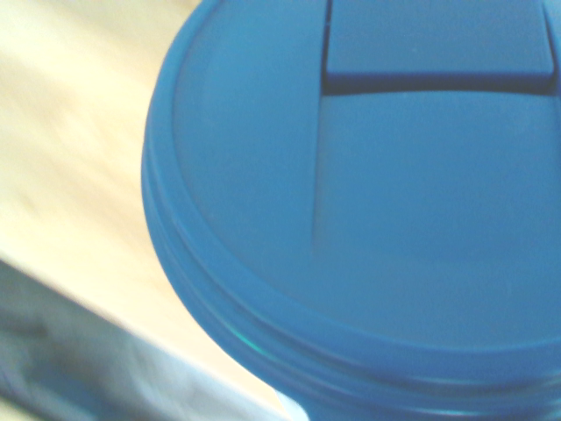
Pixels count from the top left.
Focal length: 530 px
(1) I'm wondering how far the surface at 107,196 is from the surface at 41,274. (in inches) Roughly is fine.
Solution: about 3 in
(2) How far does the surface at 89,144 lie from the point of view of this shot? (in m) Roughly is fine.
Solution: about 0.42 m
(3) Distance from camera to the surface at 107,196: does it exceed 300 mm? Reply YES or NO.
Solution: YES
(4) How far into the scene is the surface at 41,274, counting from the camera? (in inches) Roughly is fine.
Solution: about 16 in
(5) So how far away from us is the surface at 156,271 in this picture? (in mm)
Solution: about 399 mm
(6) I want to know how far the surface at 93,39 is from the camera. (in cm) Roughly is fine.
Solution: about 43 cm
